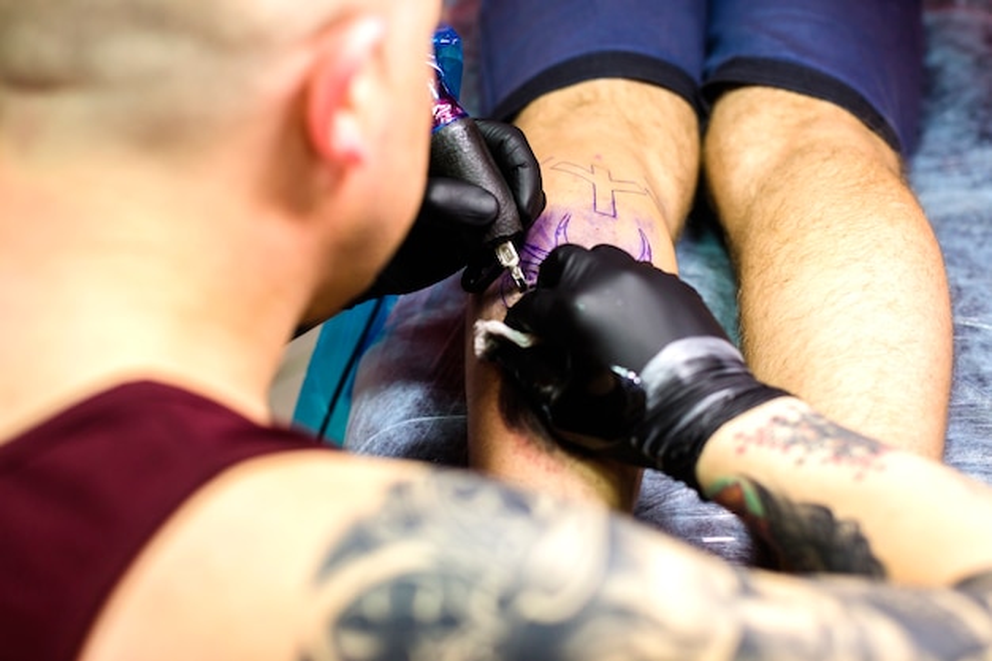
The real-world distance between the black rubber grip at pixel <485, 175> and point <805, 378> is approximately 27.2 cm.
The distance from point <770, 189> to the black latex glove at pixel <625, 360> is 34.0 cm.
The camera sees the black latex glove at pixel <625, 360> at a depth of 108.9 cm.
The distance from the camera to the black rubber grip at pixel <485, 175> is 119.9 cm.
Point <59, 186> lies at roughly 89.4 cm from the camera.
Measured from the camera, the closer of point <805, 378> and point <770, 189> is point <805, 378>.
